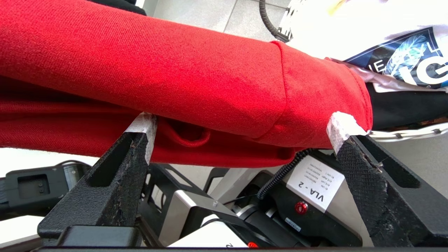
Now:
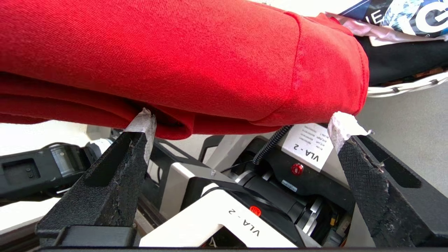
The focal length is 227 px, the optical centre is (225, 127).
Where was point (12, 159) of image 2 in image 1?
[27, 174]
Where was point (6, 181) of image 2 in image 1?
[18, 195]
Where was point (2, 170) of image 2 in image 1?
[17, 184]
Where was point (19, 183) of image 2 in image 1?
[30, 197]
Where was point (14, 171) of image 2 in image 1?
[27, 186]
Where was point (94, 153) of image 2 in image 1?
hidden
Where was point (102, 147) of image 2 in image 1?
hidden
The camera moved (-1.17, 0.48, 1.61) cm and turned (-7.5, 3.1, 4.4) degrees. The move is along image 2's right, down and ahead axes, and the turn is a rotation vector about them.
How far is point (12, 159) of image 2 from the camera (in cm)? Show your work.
In image 1: (27, 174)
Lens distortion: small
Corrected for the turn = (27, 174) rotated by (7.5, -3.1, -4.4) degrees = (13, 161)
Shift in y = 161 - 159 = 2 px, too small to triangulate
Depth ≈ 36.9 cm
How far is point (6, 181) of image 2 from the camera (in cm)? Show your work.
In image 1: (18, 195)
Lens distortion: small
Corrected for the turn = (18, 195) rotated by (7.5, -3.1, -4.4) degrees = (7, 182)
Shift in x = 7 - 6 = 1 px, too small to triangulate
Depth ≈ 35.8 cm
